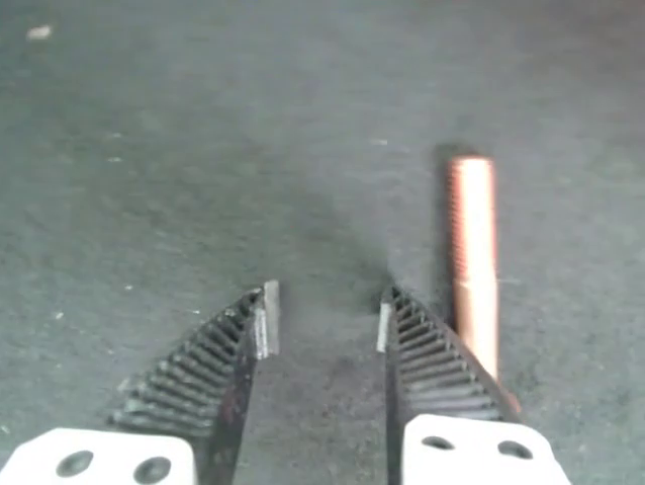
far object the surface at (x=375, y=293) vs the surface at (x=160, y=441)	the surface at (x=375, y=293)
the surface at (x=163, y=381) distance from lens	9.6 centimeters
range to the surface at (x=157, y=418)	8.9 centimeters
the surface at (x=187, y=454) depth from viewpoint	7.6 centimeters
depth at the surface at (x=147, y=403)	9.2 centimeters
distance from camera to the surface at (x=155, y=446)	7.7 centimeters
